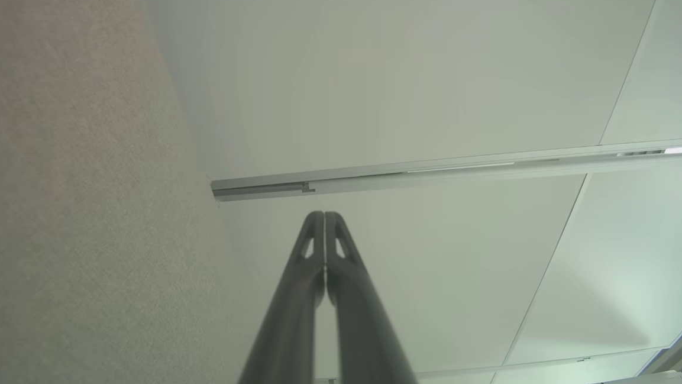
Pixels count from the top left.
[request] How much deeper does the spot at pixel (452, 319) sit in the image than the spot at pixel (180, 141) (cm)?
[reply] 73.4 cm farther.
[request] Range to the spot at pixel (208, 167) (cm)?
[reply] Roughly 67.4 cm.
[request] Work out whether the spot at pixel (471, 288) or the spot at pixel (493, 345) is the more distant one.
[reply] It would be the spot at pixel (493, 345).
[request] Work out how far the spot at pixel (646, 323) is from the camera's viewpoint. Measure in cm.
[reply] Around 116.8 cm.
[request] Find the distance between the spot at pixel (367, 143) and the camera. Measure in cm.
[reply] Close to 69.8 cm.
